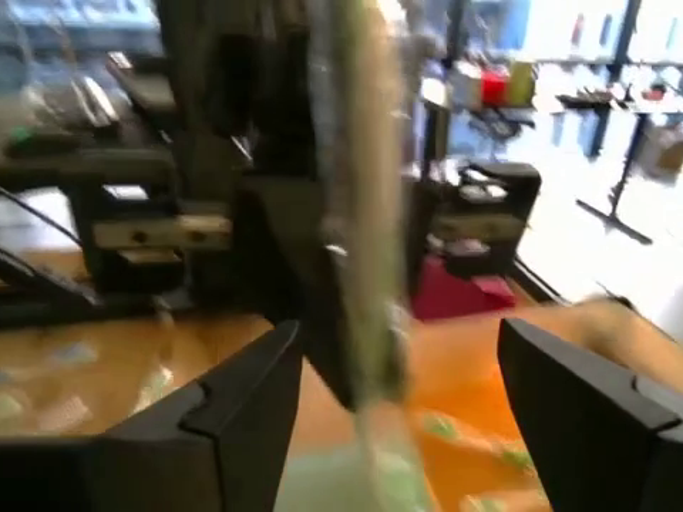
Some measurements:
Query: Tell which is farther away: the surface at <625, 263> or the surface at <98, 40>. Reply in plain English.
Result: The more distant is the surface at <98, 40>.
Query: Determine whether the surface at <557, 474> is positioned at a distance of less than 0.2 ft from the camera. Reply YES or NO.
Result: NO
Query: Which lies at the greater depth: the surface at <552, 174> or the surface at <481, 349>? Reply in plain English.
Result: The surface at <552, 174>, it's more distant.
